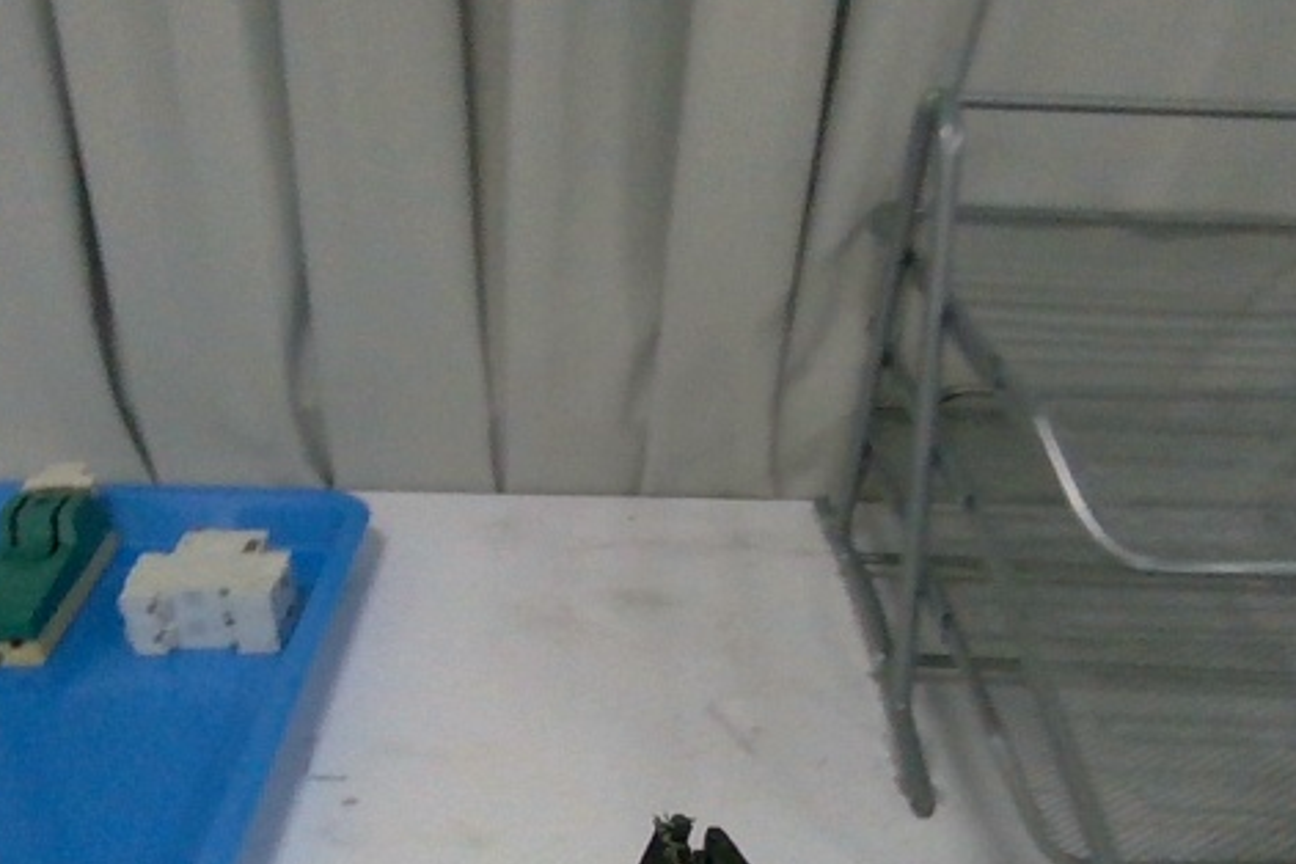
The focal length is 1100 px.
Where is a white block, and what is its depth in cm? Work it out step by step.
Location: (207, 595)
Endpoints: (122, 594), (295, 590)
Apparent size = sqrt((295 - 122)^2 + (594 - 590)^2) = 173 px
True size: about 8.3 cm
Depth = focal length * true size / apparent size = 1100 * 8.3 / 173 = 52.8 cm
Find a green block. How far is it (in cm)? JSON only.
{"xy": [31, 573], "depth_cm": 56.1}
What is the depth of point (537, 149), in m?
0.567
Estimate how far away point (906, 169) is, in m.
0.490
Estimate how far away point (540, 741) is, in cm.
50.8
